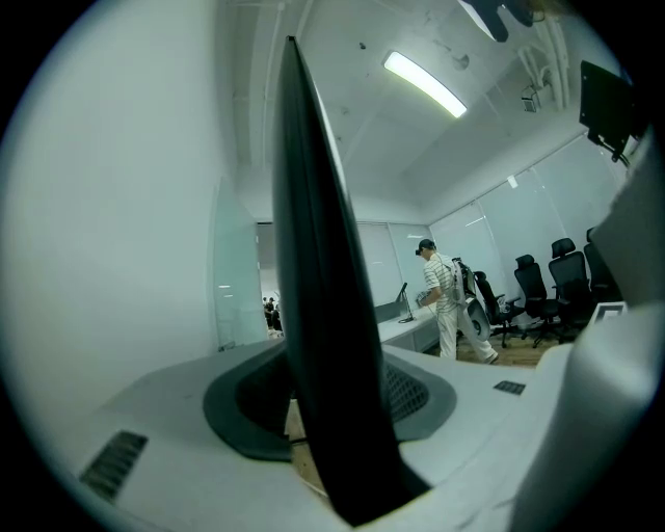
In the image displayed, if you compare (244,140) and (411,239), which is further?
(411,239)

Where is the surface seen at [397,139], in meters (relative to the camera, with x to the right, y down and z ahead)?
(1.115, -2.119, 2.114)

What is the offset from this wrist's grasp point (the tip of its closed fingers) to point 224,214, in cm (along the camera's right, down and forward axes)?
(-82.8, -44.5, 93.6)

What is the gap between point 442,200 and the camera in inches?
99.35

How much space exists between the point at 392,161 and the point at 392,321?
2869mm

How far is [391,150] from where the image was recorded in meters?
2.329

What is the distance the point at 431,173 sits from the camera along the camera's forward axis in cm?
255.6

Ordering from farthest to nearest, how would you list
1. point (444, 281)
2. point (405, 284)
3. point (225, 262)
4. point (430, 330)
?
point (430, 330) → point (405, 284) → point (444, 281) → point (225, 262)

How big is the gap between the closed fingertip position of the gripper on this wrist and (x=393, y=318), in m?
2.273

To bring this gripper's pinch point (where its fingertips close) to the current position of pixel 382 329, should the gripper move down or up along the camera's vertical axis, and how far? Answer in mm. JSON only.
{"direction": "down", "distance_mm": 701}

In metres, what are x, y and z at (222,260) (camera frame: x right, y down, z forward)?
(-0.754, -0.034, 0.967)

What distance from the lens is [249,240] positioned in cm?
160.9

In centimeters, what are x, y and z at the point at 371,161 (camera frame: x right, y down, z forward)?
(74.3, -192.1, 254.9)

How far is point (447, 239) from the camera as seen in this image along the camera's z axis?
2.614 m

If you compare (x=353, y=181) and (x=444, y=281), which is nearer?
(x=444, y=281)

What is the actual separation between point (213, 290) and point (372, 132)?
2.828 metres

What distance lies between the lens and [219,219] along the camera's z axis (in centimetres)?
96.7

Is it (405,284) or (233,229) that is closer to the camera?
(233,229)

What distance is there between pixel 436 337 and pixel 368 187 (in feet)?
9.738

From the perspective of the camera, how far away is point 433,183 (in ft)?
8.491

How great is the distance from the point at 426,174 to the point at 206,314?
154.63 inches

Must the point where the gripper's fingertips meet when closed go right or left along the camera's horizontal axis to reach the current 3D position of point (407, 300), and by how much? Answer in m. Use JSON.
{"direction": "right", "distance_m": 1.169}

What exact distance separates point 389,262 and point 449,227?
60.43 inches

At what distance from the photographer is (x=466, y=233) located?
227.2 centimetres

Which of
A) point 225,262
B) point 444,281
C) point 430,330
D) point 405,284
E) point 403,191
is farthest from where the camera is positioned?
point 403,191

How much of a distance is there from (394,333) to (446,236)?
231.4cm

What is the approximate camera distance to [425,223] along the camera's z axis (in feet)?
9.388
